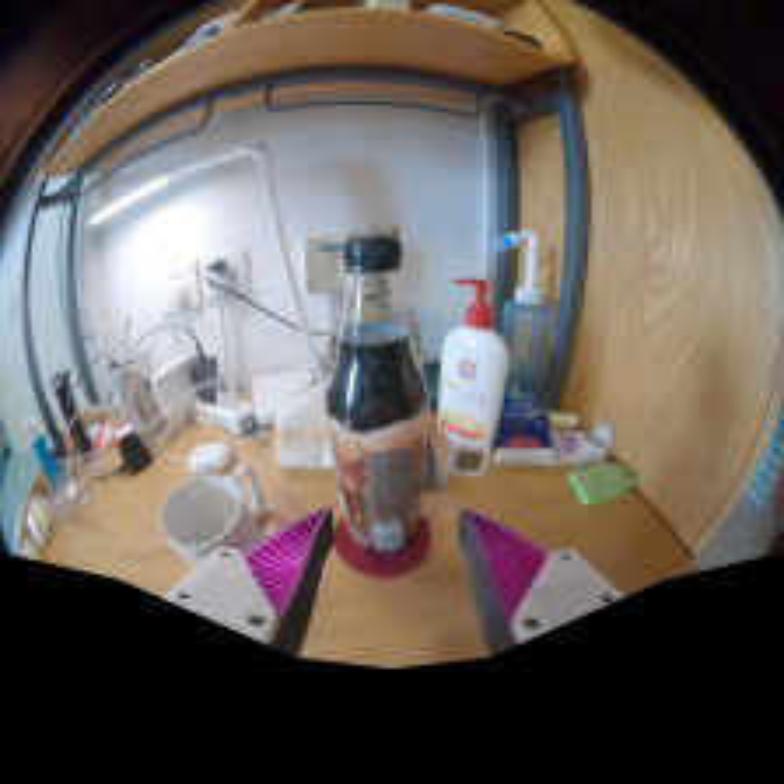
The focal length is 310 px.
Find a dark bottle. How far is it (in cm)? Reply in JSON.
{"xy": [376, 393], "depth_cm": 15.5}
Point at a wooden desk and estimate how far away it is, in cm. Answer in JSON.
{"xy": [393, 614], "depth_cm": 19.0}
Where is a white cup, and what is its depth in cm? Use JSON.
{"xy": [208, 512], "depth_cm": 23.3}
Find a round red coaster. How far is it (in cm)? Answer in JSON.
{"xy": [383, 561], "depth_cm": 23.2}
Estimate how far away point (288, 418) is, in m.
0.318
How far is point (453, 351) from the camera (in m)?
0.328
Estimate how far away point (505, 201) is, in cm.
41.9
